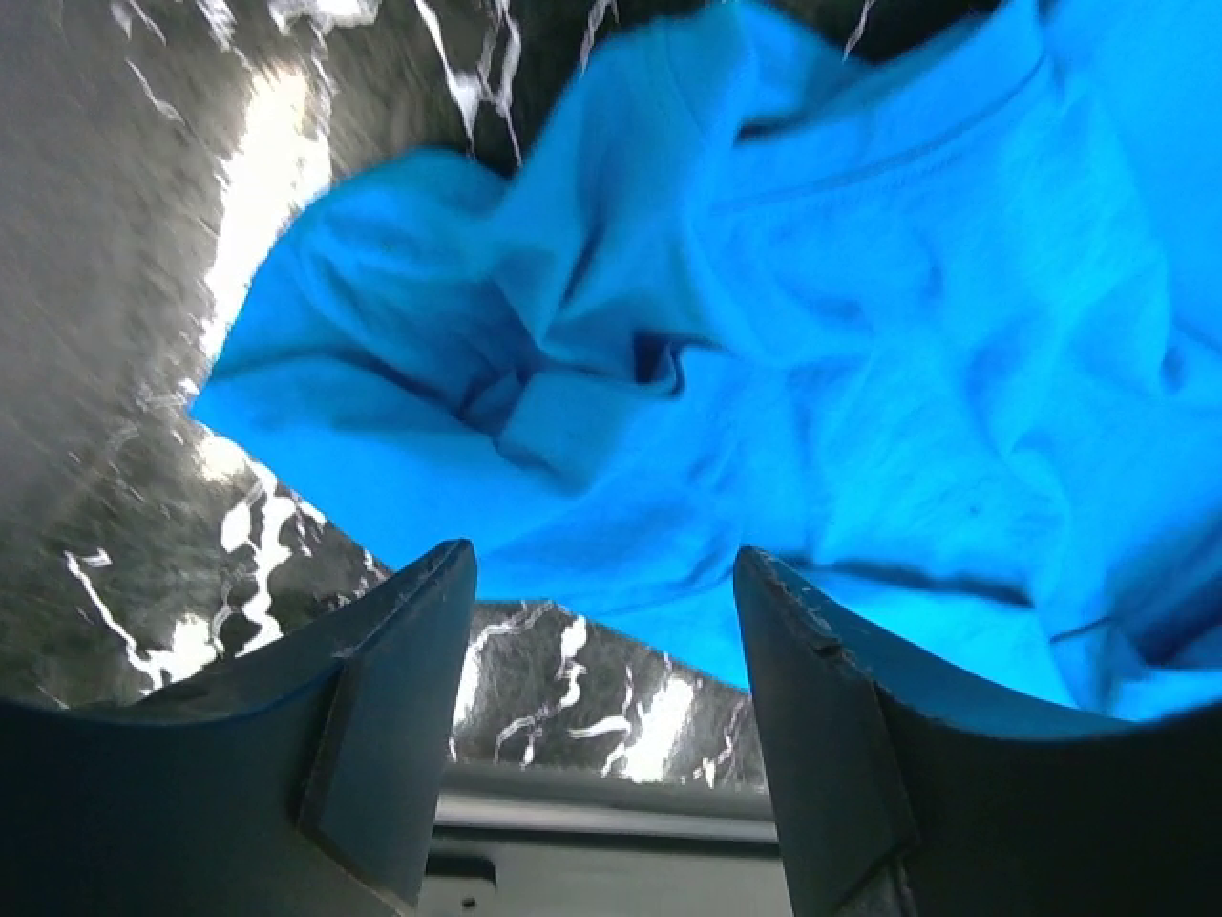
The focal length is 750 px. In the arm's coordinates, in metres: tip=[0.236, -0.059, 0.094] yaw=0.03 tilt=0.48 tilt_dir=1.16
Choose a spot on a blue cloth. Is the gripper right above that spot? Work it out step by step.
Blue cloth: at (867, 323)
Going straight down, the gripper lands at: (569, 470)
Gap right in the picture ≈ 0.092 m
Gap up in the picture ≈ 0.027 m
Picture right, in the arm's axes = (cos(yaw), sin(yaw)) = (cos(0.03), sin(0.03)) = (1.000, 0.030)
Picture up, in the arm's axes = (-sin(yaw), cos(yaw)) = (-0.030, 1.000)
Move = gap right × picture right + gap up × picture up = 0.092 × (1.000, 0.030) + 0.027 × (-0.030, 1.000) = (0.091, 0.030) m
Target = tip + move = (0.236, -0.059) + (0.091, 0.030) = (0.327, -0.029) m
Length of the move = √(0.091² + 0.030²) = 0.096 m
Lined up (within 0.02 m)? 0.096 ≥ 0.02, so no
